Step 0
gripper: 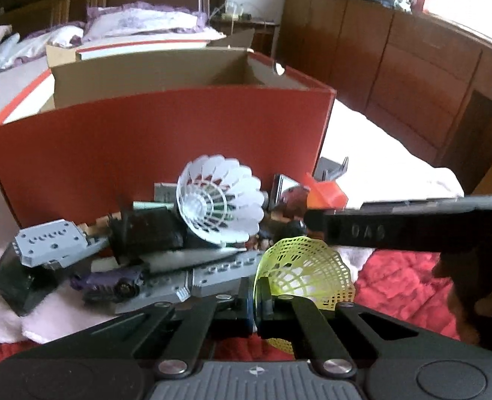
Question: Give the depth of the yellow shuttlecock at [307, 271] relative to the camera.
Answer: Roughly 15.5 centimeters

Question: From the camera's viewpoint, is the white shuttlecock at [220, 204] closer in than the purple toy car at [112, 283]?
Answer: No

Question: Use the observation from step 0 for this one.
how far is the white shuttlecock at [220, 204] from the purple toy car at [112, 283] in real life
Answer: Roughly 10.4 centimeters

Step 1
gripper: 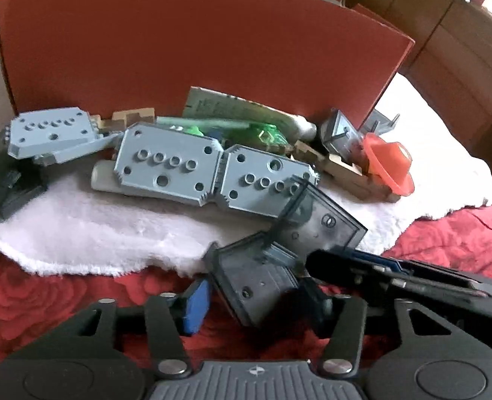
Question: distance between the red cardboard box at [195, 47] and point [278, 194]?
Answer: Roughly 11.7 centimeters

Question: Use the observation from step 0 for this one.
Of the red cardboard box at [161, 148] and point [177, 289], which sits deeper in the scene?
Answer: The red cardboard box at [161, 148]

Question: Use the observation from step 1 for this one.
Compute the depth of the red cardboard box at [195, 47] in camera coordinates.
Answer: Roughly 17.2 centimeters

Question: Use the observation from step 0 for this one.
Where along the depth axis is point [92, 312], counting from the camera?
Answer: Roughly 18.6 centimeters

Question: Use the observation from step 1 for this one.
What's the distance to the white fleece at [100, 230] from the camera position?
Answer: Roughly 15.6 centimeters

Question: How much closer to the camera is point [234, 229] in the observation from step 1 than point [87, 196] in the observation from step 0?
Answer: 5.0 centimeters

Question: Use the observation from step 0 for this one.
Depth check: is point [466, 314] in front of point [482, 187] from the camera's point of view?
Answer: Yes

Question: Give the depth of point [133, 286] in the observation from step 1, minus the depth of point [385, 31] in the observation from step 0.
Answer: -98.4 centimeters

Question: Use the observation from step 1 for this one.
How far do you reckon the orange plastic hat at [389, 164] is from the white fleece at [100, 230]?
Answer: Roughly 23.0 centimeters

